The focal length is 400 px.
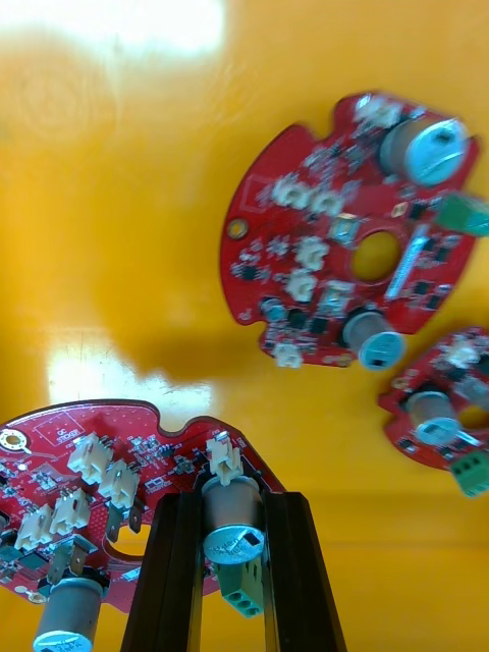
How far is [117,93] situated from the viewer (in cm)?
11.5

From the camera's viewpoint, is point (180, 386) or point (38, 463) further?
point (180, 386)

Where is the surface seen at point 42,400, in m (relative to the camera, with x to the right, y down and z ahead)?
(-0.081, 0.036, 0.168)

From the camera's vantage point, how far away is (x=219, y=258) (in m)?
0.13

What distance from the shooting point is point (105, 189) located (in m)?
0.13

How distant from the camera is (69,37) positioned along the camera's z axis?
108mm

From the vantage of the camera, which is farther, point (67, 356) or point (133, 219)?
point (67, 356)

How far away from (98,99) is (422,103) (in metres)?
0.10

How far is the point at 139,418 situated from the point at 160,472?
1.9 centimetres

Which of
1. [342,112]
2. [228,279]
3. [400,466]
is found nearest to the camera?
[342,112]

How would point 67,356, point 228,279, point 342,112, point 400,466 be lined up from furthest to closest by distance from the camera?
point 400,466, point 67,356, point 228,279, point 342,112

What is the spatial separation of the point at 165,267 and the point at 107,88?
57 millimetres

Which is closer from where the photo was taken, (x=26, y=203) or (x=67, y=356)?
(x=26, y=203)

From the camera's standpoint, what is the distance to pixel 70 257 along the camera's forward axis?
0.14m

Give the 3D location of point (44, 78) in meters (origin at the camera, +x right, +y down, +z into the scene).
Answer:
(-0.054, -0.067, 0.112)

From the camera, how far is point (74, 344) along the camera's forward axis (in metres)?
0.15

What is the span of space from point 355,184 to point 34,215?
103 mm

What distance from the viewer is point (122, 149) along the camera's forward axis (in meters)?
0.12

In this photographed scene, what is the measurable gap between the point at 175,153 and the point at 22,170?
0.158ft

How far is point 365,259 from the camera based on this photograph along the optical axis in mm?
139

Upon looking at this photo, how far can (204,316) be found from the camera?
150mm

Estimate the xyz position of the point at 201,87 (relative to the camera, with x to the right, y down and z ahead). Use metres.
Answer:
(-0.010, -0.066, 0.115)

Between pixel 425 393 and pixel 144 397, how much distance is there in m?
0.11
